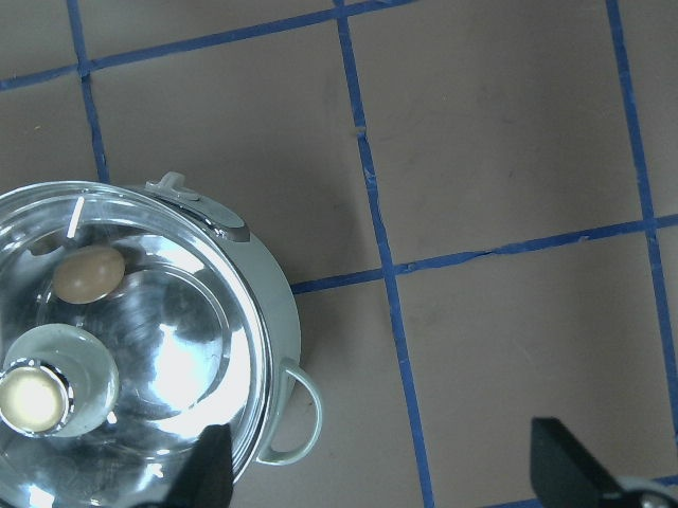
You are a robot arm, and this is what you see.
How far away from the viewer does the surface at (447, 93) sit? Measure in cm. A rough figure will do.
44
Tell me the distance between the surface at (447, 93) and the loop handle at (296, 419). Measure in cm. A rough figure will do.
33
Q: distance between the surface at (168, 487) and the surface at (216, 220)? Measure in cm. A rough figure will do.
21
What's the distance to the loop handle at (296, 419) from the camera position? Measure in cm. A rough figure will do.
46
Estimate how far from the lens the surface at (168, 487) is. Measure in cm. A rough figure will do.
38
